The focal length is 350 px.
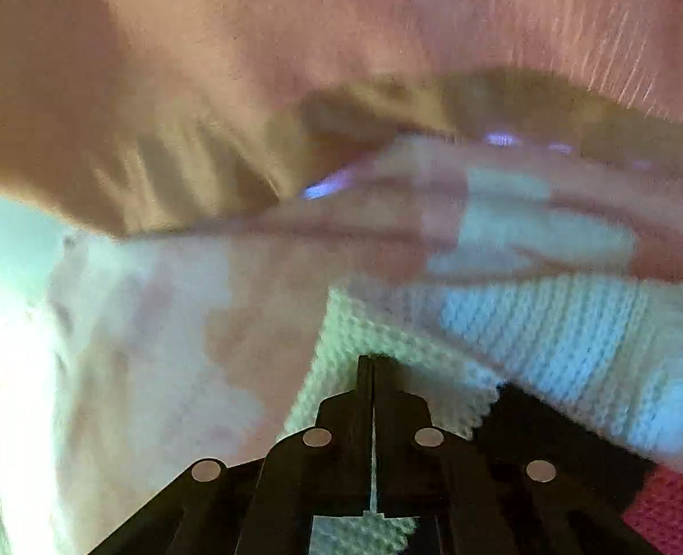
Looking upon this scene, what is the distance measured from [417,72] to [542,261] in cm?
8.4

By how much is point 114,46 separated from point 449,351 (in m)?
0.187

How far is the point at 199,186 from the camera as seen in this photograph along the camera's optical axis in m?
0.186

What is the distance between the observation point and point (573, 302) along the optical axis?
3.75 inches

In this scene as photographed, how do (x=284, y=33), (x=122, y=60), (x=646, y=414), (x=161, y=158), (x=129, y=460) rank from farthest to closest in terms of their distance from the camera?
(x=161, y=158)
(x=129, y=460)
(x=122, y=60)
(x=284, y=33)
(x=646, y=414)

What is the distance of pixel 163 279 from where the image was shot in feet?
0.638

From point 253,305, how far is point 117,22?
147mm

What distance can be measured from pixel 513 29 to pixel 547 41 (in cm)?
1.1

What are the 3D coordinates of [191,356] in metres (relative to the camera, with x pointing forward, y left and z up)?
(0.162, 0.075, -0.039)

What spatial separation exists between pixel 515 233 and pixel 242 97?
125mm

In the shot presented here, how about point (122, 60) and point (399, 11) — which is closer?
point (399, 11)

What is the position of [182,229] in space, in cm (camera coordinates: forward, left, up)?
(20.5, 9.9, 3.0)

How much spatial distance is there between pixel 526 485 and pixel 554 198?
0.391 ft

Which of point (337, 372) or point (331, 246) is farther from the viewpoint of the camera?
point (331, 246)

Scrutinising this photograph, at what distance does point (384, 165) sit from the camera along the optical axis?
0.543 feet

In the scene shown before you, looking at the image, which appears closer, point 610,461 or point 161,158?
point 610,461

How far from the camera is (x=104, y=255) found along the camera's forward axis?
24.0cm

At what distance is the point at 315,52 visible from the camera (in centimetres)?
10.0

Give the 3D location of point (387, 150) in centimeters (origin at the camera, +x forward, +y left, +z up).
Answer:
(16.1, -2.1, 6.0)

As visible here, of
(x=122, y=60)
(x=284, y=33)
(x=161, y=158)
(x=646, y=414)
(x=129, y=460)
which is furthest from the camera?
(x=161, y=158)

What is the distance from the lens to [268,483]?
60 millimetres

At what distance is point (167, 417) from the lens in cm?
15.1

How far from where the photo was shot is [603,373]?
0.084m
